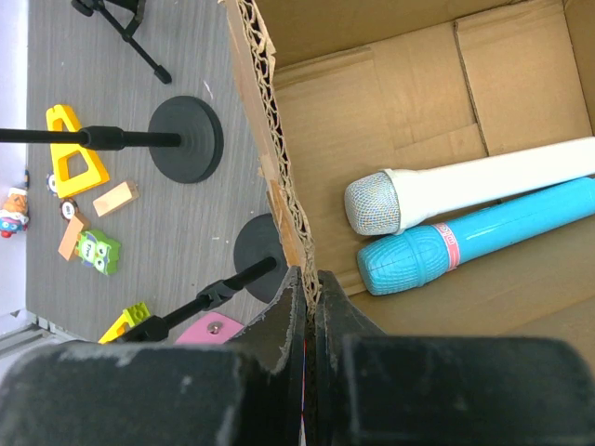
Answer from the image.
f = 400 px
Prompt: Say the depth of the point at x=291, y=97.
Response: 11.9 in

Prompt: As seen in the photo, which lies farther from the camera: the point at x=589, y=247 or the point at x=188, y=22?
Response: the point at x=188, y=22

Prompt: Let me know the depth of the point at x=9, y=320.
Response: 28.9 in

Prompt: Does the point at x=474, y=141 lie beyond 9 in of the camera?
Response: yes

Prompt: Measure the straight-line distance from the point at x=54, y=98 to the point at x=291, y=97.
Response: 19.0 in

